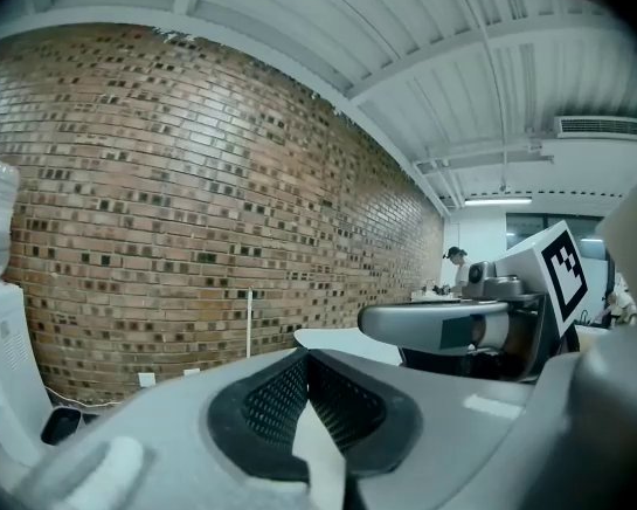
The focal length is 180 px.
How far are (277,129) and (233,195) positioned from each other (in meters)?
0.542

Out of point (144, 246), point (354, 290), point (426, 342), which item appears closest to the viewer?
point (426, 342)

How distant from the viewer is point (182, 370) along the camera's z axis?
0.668m

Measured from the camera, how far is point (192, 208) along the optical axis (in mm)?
710

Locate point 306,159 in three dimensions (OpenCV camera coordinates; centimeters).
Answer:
(-7.3, -65.2, 113.0)

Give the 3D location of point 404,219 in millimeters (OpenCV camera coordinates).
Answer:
(1108, -460, 2152)

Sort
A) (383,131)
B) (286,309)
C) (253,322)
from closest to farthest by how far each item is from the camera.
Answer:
(253,322)
(286,309)
(383,131)

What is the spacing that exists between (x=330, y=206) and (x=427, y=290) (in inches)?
91.28

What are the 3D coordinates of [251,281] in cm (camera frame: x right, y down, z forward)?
(-36.8, 14.5, 92.8)

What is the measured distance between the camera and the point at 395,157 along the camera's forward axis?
1967 mm

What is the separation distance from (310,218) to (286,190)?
24.2 centimetres

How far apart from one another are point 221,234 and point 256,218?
0.213 meters

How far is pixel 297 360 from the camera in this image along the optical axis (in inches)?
3.63

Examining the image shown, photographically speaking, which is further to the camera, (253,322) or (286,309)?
(286,309)

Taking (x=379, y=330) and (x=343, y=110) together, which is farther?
(x=343, y=110)

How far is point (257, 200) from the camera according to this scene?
0.930 meters

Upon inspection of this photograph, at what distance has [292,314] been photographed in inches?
43.90

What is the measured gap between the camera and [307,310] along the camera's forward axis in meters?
1.198

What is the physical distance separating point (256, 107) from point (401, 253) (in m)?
2.067

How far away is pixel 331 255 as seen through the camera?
1.316 metres

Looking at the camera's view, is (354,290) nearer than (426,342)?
No

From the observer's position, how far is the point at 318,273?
4.080ft

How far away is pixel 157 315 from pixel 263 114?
1.266 meters
